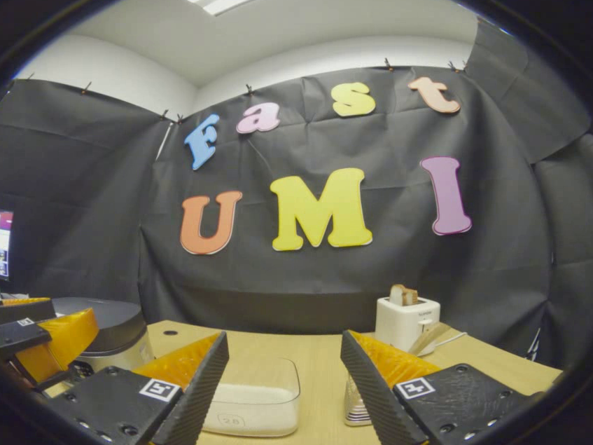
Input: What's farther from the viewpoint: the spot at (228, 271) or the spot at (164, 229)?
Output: the spot at (164, 229)
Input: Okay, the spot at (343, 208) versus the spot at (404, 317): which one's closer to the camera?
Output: the spot at (404, 317)
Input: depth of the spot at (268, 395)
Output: 306 millimeters
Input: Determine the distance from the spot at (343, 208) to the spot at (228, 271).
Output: 538 millimeters
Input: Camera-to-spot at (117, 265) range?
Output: 926 millimeters
